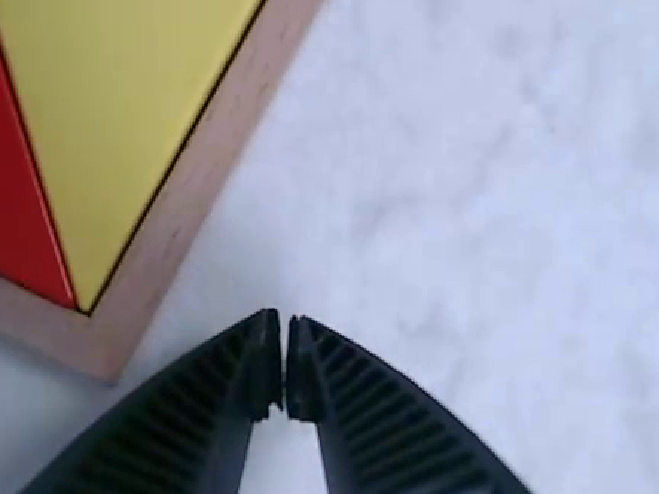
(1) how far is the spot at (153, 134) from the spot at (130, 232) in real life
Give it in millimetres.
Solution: 24 mm
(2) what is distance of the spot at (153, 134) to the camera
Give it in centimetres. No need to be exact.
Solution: 15 cm
